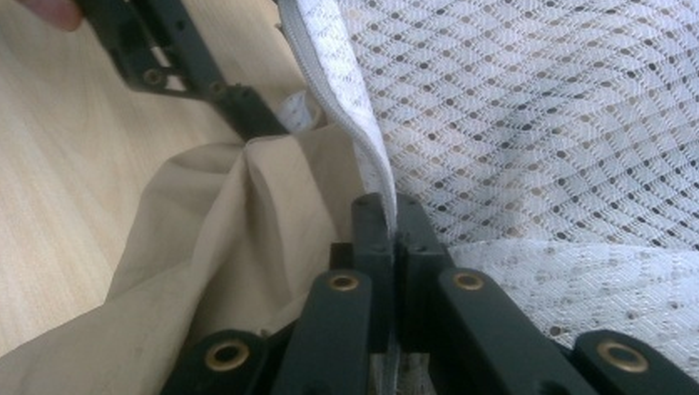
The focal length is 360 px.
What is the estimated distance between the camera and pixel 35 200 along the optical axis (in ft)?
0.538

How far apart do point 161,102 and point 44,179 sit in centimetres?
6.3

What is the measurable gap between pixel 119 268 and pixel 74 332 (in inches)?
1.14

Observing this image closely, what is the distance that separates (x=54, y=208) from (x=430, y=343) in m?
0.177

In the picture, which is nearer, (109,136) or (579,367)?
(579,367)

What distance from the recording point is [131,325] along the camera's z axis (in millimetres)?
144

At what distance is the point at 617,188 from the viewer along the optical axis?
0.465 feet

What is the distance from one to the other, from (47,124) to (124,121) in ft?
0.115

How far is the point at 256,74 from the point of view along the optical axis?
0.197 m

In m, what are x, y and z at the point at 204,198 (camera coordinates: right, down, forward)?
(-0.070, 0.000, 0.175)

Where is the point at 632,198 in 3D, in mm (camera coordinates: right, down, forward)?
(113, 0, 144)

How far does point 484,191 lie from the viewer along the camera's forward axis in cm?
13.7

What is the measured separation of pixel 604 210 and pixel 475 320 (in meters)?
0.117

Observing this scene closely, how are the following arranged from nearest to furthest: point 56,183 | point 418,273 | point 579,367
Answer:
point 579,367 < point 418,273 < point 56,183

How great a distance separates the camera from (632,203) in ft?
0.474

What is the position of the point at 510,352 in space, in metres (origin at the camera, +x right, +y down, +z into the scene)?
(0.023, 0.022, 0.052)

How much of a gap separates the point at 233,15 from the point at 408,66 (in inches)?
5.19

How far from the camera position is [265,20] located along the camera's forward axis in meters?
0.209

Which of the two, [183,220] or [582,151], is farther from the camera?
[183,220]

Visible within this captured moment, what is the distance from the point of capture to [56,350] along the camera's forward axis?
0.135m

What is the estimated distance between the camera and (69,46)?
0.622 ft

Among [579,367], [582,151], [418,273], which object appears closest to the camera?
[579,367]

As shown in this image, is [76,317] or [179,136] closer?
[76,317]
